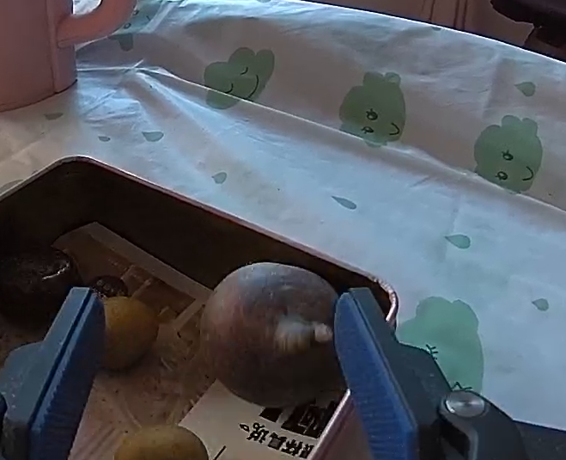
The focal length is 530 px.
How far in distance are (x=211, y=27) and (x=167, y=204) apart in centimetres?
21.5

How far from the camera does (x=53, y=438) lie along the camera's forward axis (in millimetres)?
75

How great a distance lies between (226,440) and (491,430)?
111 millimetres

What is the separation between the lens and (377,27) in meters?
0.35

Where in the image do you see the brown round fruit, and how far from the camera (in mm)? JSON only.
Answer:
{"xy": [268, 334], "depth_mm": 141}

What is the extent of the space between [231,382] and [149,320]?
5.1 cm

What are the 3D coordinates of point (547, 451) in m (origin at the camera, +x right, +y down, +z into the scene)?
(0.044, 0.037, 0.073)

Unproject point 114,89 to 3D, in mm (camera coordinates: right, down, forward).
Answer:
(-120, -100, 356)

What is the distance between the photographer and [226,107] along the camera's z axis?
334mm

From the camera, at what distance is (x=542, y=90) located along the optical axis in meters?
0.31

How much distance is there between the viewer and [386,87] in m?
0.33

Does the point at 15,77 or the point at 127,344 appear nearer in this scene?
the point at 127,344

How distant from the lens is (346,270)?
6.76 inches

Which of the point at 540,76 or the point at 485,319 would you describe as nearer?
the point at 485,319

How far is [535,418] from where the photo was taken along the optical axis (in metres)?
0.18

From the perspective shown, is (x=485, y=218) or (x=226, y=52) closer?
(x=485, y=218)

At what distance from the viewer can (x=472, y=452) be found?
7.0cm

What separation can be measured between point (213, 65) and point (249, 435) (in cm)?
26.7
